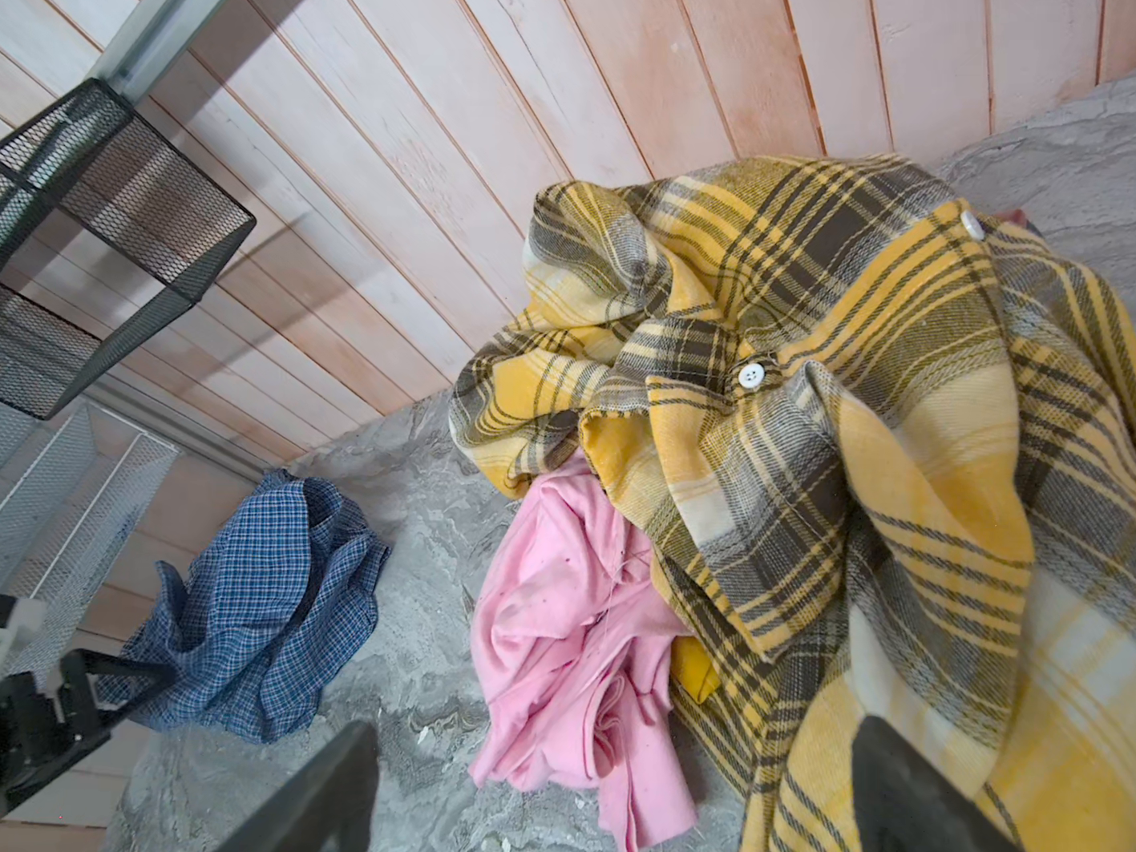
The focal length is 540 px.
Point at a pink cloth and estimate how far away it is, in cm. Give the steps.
Location: (577, 626)
Opposite edges: (474, 663), (670, 655)
Apparent span = √((670 − 474)² + (663 − 655)²) = 196 px
Actual span ≈ 11.3 cm
Distance = focal length × actual span ÷ apparent span = 540 × 11.3 ÷ 196 = 31.1 cm
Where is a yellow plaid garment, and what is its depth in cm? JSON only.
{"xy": [924, 522], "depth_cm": 17.3}
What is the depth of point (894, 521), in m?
0.179
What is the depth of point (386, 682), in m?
0.473
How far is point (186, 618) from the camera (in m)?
0.519
